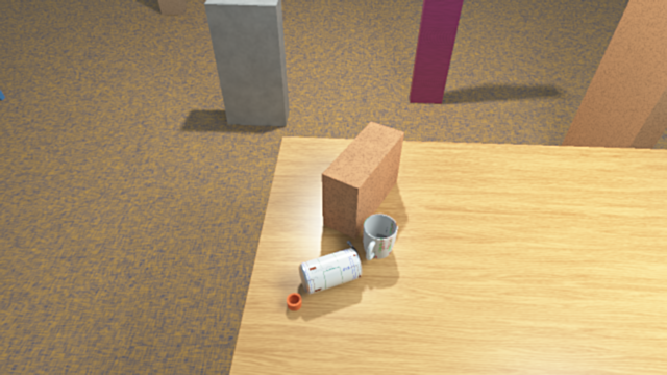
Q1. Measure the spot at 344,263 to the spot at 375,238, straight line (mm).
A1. 89

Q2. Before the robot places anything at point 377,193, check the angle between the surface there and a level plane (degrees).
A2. 90

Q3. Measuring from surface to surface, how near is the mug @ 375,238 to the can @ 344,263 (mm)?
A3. 24

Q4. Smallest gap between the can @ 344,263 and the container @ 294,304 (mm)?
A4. 15

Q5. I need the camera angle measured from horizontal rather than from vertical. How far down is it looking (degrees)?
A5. 43

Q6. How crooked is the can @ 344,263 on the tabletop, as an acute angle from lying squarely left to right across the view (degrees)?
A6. 21

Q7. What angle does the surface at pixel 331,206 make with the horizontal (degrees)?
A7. 90

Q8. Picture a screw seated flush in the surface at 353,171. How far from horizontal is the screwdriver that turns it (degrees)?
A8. 90

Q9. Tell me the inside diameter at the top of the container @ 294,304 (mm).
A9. 23

